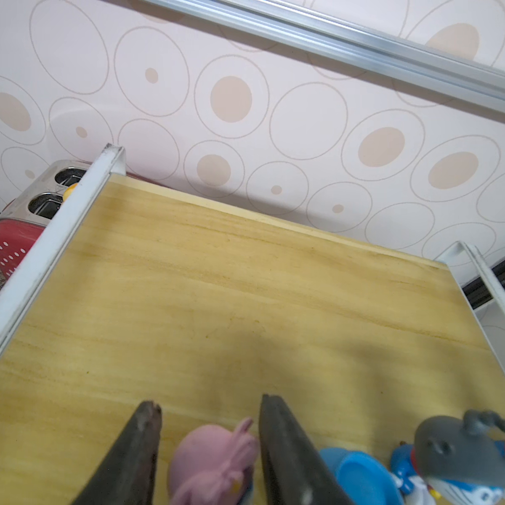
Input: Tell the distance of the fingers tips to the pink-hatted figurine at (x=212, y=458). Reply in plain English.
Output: Roughly 1.3 cm.
